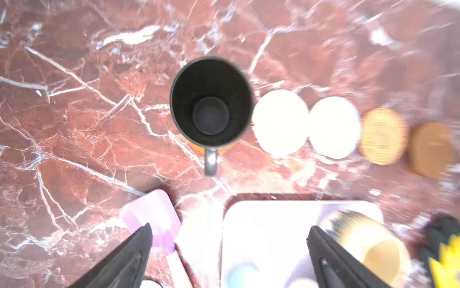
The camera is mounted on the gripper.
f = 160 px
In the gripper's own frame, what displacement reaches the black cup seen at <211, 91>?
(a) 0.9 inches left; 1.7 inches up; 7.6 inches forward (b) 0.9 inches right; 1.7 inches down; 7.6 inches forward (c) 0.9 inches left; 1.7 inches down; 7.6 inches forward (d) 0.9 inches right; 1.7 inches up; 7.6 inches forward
a

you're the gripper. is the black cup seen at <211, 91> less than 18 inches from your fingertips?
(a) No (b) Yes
b

